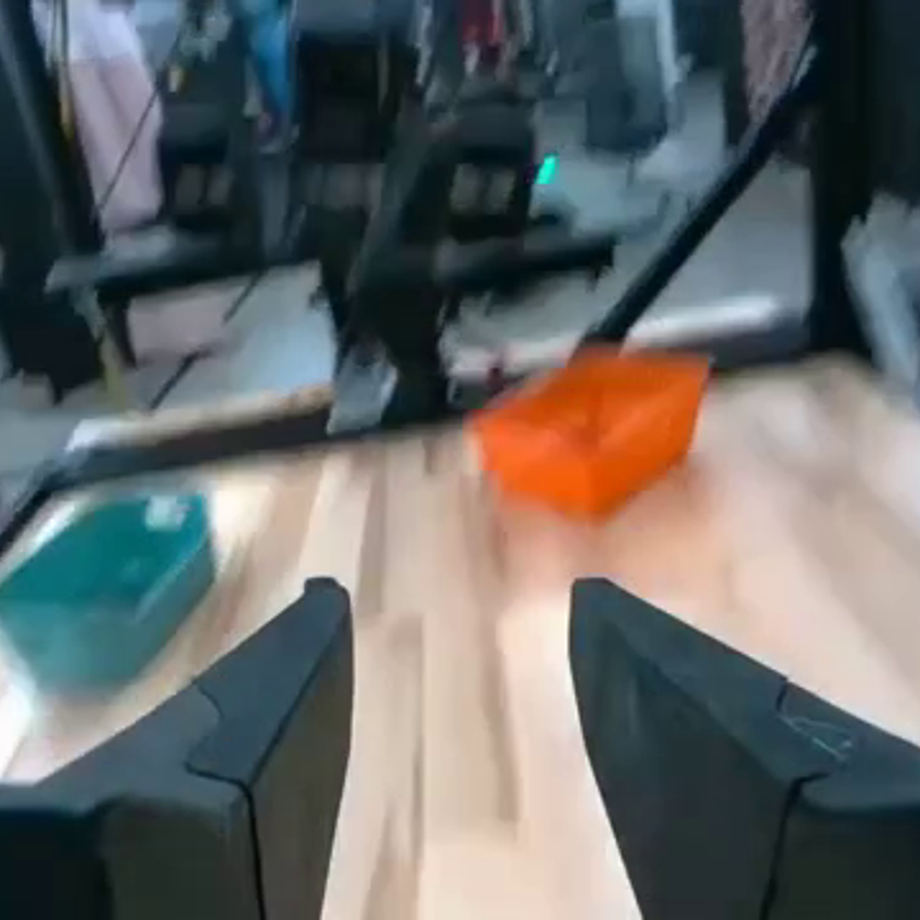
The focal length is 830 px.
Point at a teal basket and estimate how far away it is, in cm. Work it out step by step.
Location: (83, 589)
Endpoints: (24, 664), (206, 512)
Size in the image = sqrt((206 - 24)**2 + (664 - 512)**2) = 237 px
Actual size ~ 15.5 cm
Depth = focal length * actual size / size in the image = 830 * 15.5 / 237 = 54.3 cm
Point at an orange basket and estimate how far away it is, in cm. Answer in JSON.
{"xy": [589, 458], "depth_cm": 51.8}
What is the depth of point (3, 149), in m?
3.22
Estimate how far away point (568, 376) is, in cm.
66.3
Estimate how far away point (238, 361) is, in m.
3.86
